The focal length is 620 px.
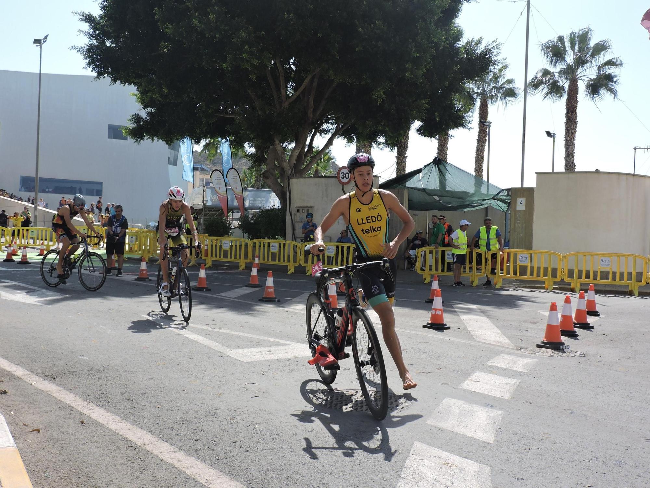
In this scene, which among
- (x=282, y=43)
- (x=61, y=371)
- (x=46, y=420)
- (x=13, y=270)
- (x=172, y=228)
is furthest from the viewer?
(x=282, y=43)

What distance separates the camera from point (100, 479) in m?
3.51

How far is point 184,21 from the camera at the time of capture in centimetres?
1905

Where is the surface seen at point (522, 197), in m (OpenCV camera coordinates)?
(6.59, -1.53, 20.52)

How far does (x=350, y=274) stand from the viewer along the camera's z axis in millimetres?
5090

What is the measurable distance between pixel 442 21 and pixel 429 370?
61.7 ft

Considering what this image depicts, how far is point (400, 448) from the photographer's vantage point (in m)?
4.06

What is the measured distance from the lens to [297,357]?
22.3 feet

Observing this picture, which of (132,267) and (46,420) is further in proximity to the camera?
(132,267)

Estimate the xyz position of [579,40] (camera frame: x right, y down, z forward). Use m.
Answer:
(14.18, -11.32, 34.25)

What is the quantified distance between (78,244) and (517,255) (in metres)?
10.9

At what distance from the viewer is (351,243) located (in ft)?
62.5

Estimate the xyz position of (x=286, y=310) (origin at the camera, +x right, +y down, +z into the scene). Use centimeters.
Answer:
(-66, 116, 1071)

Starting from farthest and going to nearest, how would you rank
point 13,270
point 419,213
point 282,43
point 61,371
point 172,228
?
point 419,213 > point 282,43 > point 13,270 > point 172,228 > point 61,371

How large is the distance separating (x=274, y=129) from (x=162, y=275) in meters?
13.3

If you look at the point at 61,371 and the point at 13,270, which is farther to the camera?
the point at 13,270

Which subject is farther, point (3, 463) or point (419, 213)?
point (419, 213)

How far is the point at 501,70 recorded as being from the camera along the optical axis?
39625 millimetres

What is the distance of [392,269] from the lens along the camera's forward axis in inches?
202

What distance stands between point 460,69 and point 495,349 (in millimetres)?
17470

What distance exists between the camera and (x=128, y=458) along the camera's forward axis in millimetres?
3812

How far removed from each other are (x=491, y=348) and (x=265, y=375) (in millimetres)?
3381

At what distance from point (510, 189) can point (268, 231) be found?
998 centimetres
